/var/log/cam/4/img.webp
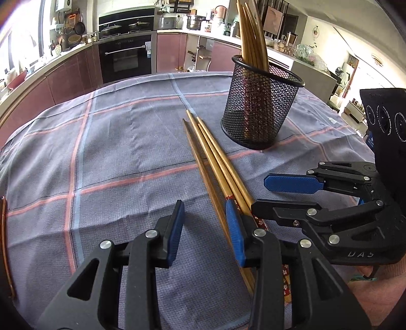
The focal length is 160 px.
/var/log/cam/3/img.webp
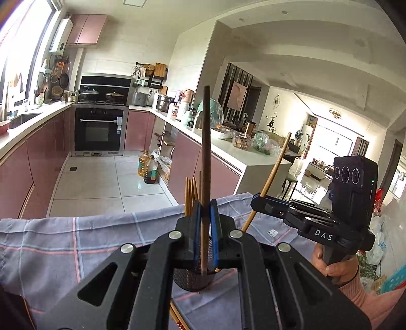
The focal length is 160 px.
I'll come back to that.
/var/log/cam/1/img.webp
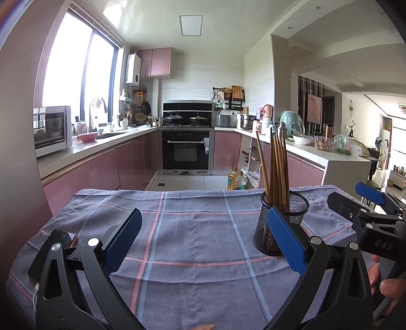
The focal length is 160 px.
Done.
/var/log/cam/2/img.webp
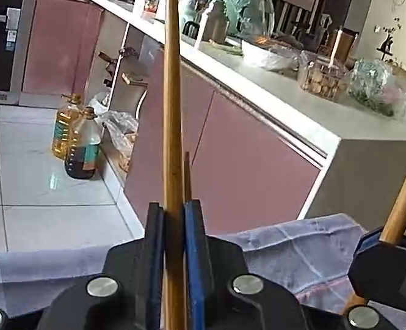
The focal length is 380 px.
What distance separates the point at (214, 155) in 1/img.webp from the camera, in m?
Along the camera's viewing axis, the point at (214, 155) in 1/img.webp is 2.56 m out.
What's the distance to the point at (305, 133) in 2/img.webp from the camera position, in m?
By my estimate, the point at (305, 133) in 2/img.webp is 0.72 m from the camera.
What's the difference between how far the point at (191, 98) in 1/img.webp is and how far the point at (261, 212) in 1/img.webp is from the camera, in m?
Measured from the camera, the point at (191, 98) in 1/img.webp sits behind the point at (261, 212) in 1/img.webp by 2.54 m.
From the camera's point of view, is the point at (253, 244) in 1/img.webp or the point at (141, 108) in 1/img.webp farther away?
From the camera's viewpoint, the farther of the point at (141, 108) in 1/img.webp and the point at (253, 244) in 1/img.webp is the point at (141, 108) in 1/img.webp.
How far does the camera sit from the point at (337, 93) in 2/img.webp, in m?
The point at (337, 93) in 2/img.webp sits 0.94 m from the camera.
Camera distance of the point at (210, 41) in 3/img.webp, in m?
The z-distance from the camera to the point at (210, 41) in 3/img.webp is 1.49 m.
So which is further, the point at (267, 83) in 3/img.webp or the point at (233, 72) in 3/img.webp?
Depth comparison of the point at (267, 83) in 3/img.webp and the point at (233, 72) in 3/img.webp: the farther is the point at (267, 83) in 3/img.webp.
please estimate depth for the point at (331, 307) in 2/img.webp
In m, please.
Relative to the camera, the point at (331, 307) in 2/img.webp sits at a depth of 0.37 m.
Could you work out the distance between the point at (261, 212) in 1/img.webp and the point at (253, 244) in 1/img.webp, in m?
The Euclidean distance from the point at (261, 212) in 1/img.webp to the point at (253, 244) in 1/img.webp measures 0.07 m.
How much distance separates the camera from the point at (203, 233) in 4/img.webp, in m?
The point at (203, 233) in 4/img.webp appears at a camera distance of 0.12 m.
